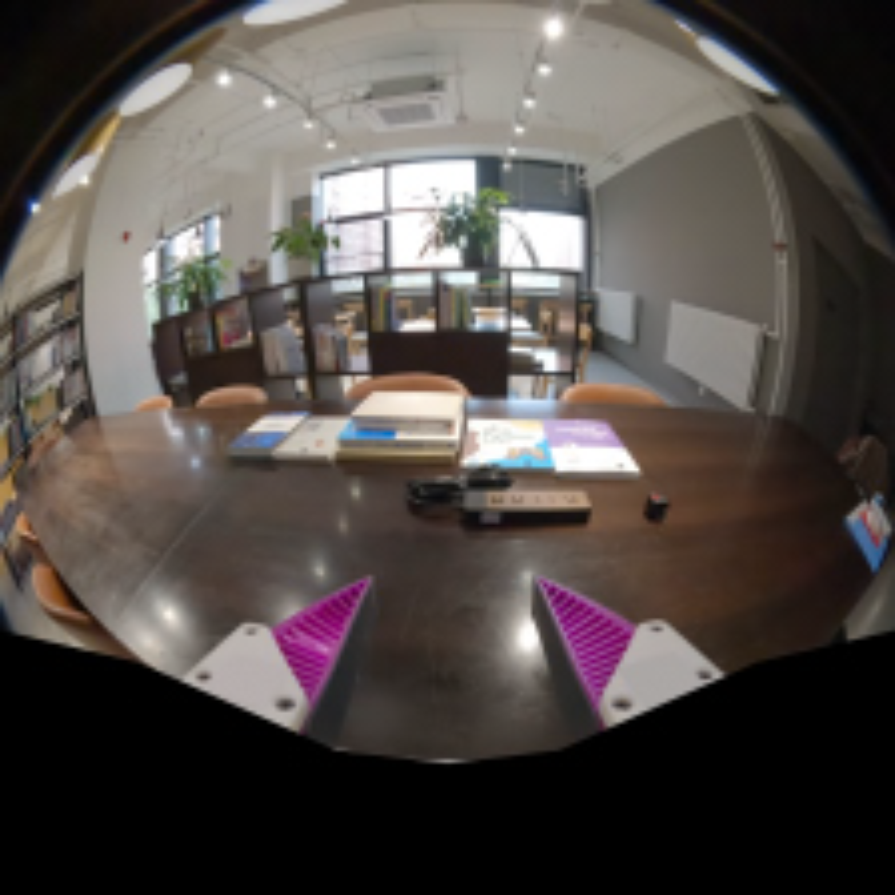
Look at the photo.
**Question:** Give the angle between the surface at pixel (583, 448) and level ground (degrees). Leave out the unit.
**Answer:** 1

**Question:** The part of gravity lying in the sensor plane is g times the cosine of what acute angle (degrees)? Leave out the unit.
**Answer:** 28

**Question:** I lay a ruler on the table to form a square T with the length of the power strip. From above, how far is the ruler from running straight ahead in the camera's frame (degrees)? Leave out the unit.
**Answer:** 2

